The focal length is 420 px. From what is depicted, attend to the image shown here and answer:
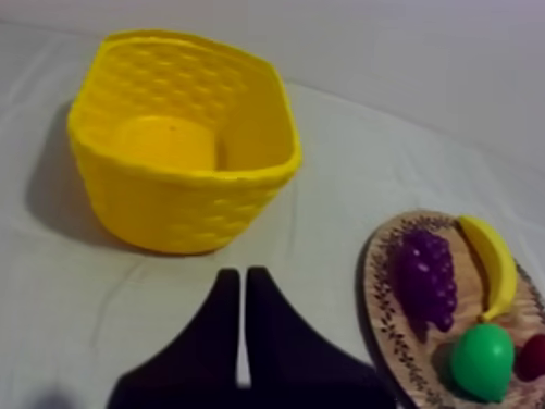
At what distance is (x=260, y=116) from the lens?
0.440 meters

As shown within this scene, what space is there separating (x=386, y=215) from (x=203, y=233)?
26.8 cm

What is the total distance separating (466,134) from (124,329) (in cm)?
72.2

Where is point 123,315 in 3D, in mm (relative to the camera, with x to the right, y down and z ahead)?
(-120, 91, 320)

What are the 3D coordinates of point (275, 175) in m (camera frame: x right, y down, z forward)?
(0.002, -0.022, 0.323)

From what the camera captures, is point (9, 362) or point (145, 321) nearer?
point (9, 362)

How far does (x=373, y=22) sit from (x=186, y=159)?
1.289 ft

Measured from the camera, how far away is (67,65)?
534 millimetres

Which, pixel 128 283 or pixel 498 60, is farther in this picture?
pixel 498 60

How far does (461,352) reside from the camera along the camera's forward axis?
1.195ft

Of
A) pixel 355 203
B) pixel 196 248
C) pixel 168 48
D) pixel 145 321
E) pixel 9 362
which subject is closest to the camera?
pixel 9 362

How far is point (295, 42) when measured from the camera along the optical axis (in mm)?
646

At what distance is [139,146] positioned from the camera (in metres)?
0.450

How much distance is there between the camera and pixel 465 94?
71.0 centimetres

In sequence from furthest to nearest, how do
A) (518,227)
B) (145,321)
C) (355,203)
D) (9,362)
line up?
(518,227), (355,203), (145,321), (9,362)

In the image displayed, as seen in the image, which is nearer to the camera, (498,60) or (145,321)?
(145,321)

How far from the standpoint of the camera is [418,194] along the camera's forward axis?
23.19 inches

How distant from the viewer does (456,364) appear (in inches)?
14.34

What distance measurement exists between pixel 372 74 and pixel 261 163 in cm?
38.4

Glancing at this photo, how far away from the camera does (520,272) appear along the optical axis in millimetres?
535

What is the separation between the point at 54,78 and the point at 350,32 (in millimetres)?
458

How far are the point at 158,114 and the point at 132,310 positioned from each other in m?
0.253

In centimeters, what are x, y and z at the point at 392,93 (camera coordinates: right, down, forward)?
(21.4, -19.7, 70.9)
